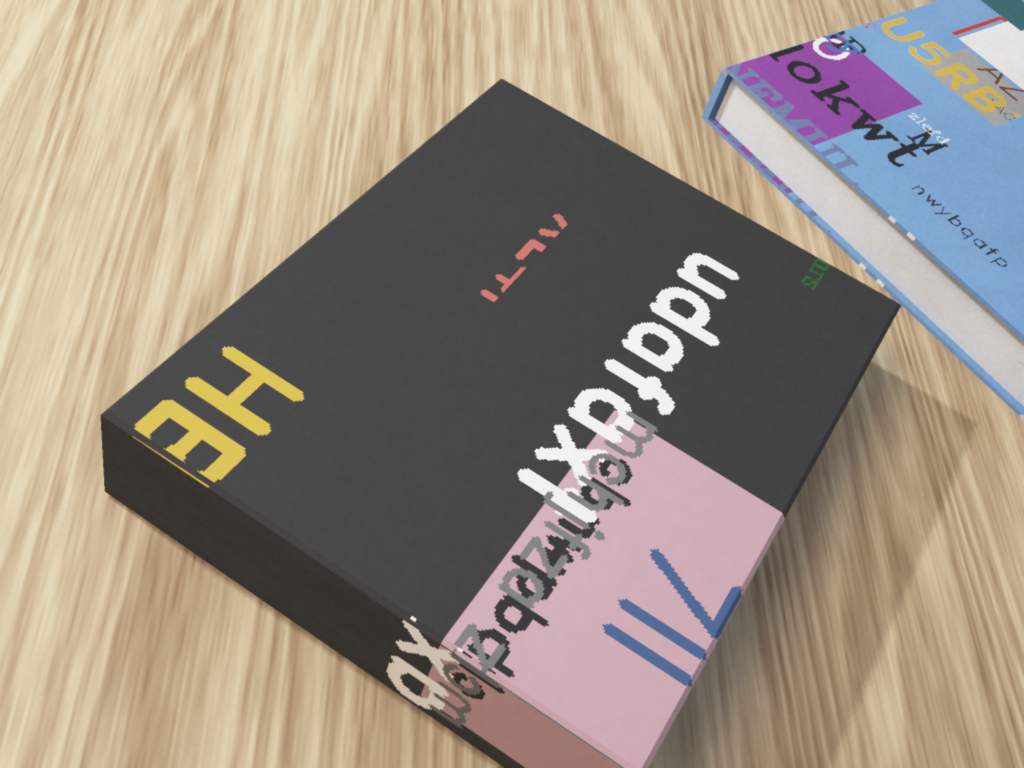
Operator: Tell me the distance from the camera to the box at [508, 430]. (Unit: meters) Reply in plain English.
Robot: Around 0.191 meters.
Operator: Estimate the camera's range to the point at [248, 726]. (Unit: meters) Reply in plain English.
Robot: I'd estimate 0.174 meters.
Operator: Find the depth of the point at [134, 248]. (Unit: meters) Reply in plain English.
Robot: About 0.226 meters from the camera.
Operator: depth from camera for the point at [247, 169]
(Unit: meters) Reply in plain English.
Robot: Roughly 0.246 meters.
